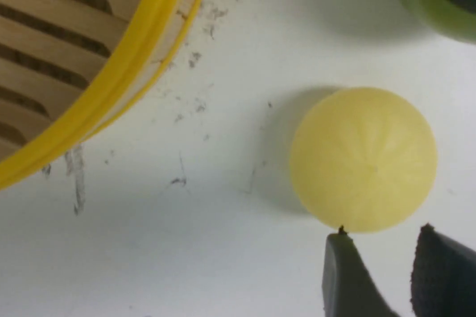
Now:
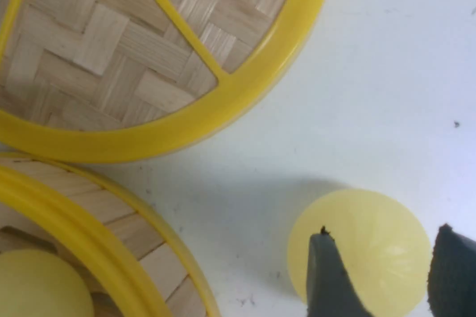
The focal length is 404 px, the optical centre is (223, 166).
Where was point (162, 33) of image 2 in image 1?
out of view
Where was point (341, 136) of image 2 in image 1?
out of view
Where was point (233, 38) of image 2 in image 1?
out of view
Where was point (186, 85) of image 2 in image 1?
out of view
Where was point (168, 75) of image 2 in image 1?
out of view
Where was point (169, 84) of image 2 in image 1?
out of view
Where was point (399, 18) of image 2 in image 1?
out of view
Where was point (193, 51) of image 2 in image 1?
out of view
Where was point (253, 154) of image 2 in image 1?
out of view
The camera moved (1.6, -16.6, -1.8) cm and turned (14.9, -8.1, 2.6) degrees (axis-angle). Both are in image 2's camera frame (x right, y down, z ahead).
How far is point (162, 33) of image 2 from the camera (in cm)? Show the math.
Match in image 1: out of view, so can't triangulate
Estimated depth ≈ 16.9 cm
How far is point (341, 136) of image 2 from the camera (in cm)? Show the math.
Match in image 1: out of view, so can't triangulate
Estimated depth ≈ 18.1 cm
